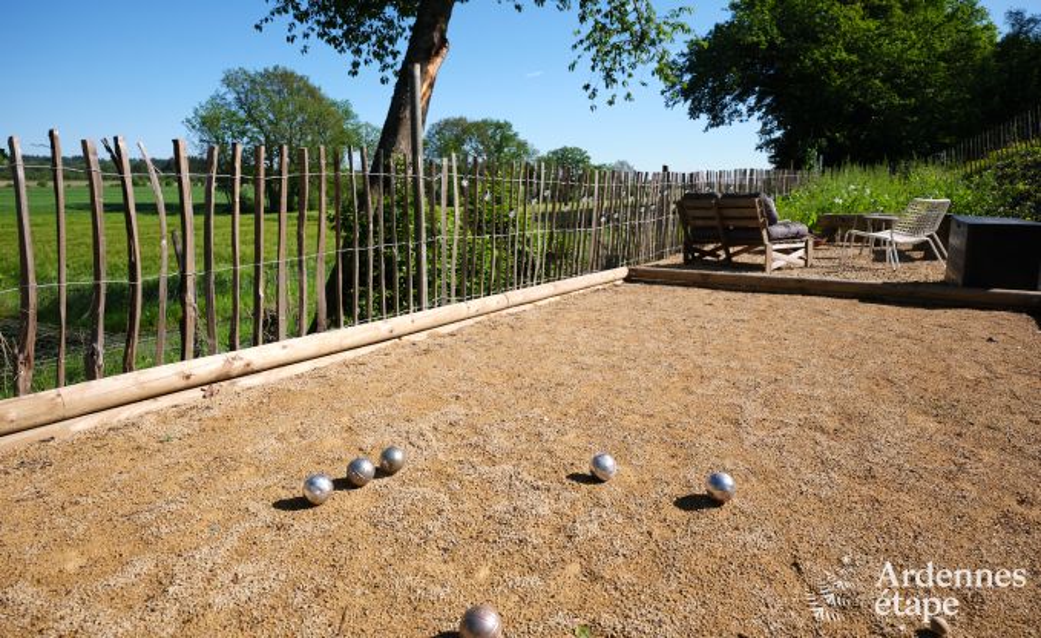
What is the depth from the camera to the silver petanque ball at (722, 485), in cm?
260.9
